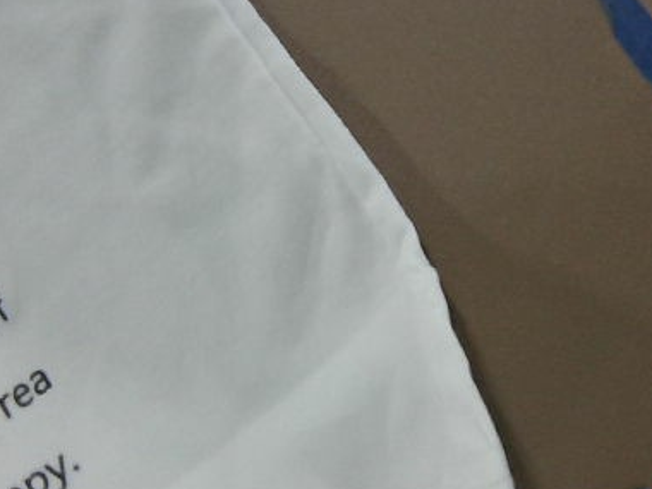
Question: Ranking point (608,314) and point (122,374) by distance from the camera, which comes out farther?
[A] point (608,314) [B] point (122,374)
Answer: B

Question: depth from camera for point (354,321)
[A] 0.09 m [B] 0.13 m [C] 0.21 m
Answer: C

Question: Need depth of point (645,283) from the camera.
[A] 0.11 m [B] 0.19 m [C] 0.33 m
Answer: B

